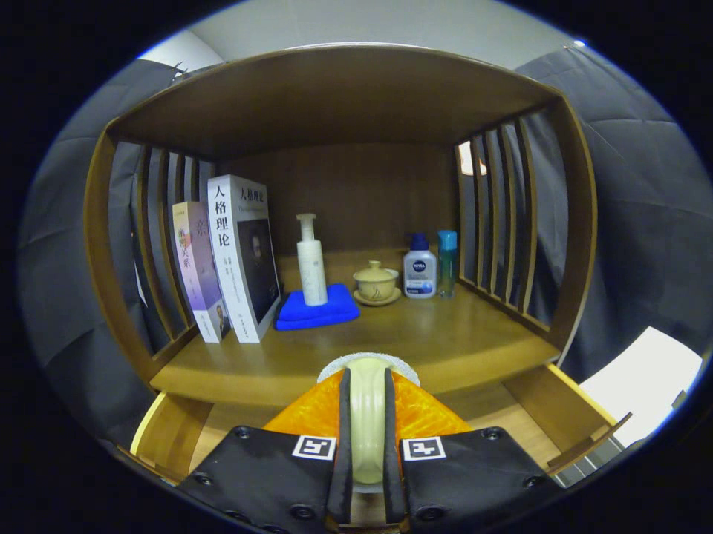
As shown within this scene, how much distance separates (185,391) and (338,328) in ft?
0.81

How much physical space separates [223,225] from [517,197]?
1.357 ft

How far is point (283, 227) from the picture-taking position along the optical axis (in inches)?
19.09

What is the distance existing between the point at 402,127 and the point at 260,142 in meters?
0.26

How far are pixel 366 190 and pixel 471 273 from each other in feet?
0.96

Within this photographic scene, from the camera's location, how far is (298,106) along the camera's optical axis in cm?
24.8

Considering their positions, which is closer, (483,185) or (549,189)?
(483,185)

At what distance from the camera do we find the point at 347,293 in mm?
460

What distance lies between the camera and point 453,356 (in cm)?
25.1

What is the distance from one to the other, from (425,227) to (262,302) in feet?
1.20

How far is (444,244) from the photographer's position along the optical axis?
0.40 meters

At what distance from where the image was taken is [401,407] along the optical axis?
9.0 cm

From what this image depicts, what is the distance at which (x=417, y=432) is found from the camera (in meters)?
0.07

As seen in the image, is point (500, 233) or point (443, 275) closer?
point (500, 233)

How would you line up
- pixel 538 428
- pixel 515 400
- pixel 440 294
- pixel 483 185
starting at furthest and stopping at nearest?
pixel 440 294, pixel 483 185, pixel 515 400, pixel 538 428

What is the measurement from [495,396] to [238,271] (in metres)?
0.42

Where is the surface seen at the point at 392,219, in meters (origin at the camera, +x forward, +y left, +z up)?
(0.496, -0.074, 0.113)

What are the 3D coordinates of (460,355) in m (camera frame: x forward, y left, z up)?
(0.250, -0.121, -0.120)

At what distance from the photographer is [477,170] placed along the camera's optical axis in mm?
370

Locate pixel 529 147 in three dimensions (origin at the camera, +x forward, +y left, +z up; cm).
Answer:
(22.9, -23.0, 19.4)

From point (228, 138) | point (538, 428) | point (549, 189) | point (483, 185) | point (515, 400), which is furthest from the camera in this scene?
point (549, 189)

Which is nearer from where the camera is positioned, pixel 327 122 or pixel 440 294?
pixel 327 122

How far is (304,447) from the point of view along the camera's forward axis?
55 mm
